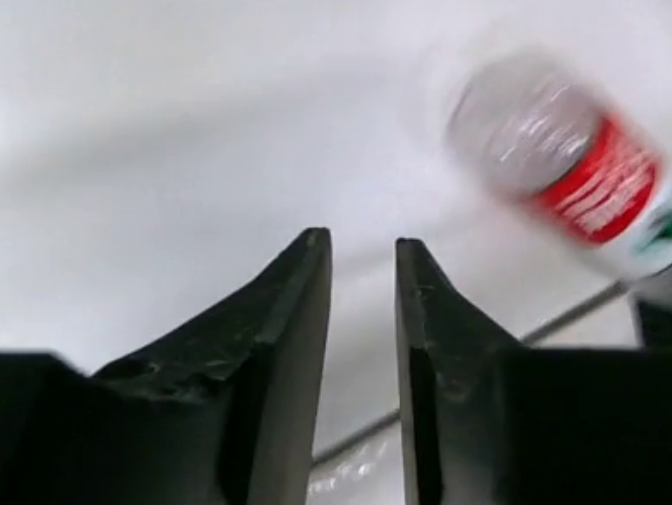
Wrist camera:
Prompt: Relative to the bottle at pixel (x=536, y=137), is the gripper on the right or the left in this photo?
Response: Left.

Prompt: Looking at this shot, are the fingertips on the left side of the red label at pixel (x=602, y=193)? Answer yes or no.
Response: Yes.

